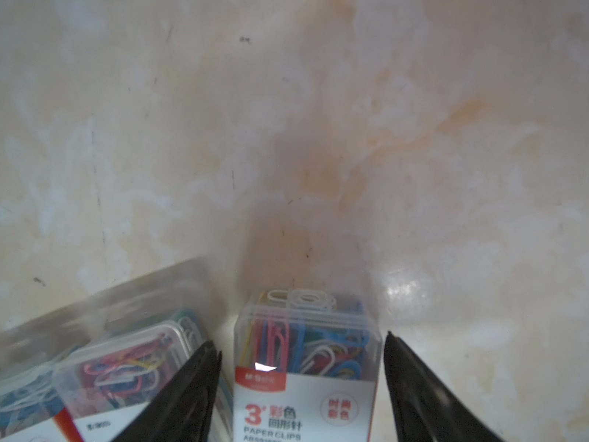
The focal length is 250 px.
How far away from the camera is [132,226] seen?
10.9 cm

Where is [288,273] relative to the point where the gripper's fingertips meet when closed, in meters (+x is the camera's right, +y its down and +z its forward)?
(-0.006, -0.028, 0.011)

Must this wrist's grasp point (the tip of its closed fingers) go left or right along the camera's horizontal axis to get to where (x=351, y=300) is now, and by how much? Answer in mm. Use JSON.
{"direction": "right", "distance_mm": 21}

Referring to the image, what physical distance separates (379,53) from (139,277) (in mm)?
131

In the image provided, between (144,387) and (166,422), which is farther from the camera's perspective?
(144,387)

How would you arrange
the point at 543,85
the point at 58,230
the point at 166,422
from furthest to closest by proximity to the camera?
the point at 58,230 → the point at 543,85 → the point at 166,422

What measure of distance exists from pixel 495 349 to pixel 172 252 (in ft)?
0.479

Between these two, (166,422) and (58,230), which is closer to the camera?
(166,422)

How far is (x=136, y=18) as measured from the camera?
9.2cm

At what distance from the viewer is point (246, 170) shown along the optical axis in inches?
3.93

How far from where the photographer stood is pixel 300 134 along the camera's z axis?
0.312 ft

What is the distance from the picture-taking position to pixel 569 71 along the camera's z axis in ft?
0.270

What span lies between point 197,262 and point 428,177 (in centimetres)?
10.1

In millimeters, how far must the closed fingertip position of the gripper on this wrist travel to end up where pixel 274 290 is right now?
27

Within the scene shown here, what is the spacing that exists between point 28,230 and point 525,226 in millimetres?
211

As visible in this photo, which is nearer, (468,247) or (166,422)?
(166,422)

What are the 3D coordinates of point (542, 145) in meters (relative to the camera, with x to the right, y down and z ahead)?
(0.092, -0.026, 0.088)

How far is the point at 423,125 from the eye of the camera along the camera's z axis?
9.0 centimetres

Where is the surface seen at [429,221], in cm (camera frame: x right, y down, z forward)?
(5.4, 0.0, 9.7)

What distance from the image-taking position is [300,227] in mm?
102

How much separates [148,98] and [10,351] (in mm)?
139

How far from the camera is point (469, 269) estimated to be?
0.100 metres

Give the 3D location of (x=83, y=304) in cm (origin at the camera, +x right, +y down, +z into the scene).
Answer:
(-9.9, 3.6, 12.0)

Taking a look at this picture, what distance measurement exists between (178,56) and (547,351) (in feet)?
0.617

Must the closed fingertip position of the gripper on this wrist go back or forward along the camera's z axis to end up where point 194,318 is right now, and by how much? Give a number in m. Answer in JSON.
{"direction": "forward", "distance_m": 0.018}

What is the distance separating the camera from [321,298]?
10.7 centimetres

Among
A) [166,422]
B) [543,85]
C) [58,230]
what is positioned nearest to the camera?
[166,422]
